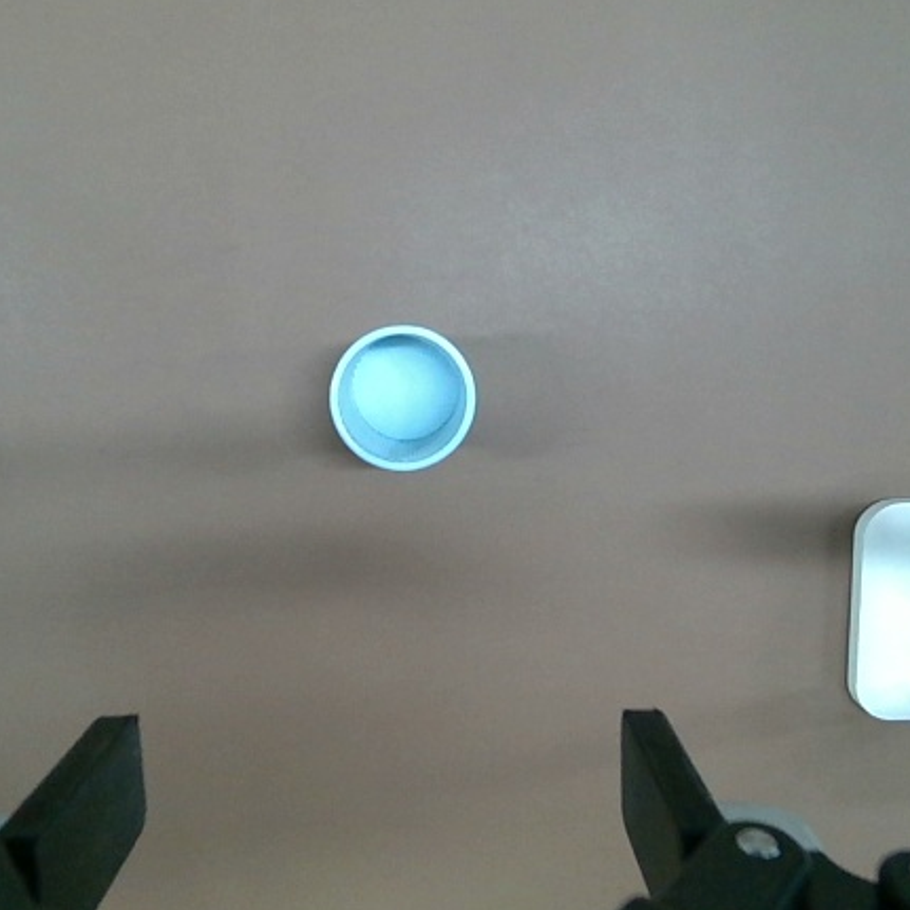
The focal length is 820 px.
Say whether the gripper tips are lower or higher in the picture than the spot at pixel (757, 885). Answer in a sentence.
The gripper tips are higher in the picture.
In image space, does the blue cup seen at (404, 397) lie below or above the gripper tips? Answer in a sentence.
In the picture, the blue cup seen at (404, 397) is above the gripper tips.
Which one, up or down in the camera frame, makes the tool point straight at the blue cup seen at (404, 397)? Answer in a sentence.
In my own camera frame, to point at the blue cup seen at (404, 397) I have to go up.
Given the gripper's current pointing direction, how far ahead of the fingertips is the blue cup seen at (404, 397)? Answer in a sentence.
Moving straight along its axis, the tool tip reaches the level of the blue cup seen at (404, 397) after 439 millimeters.
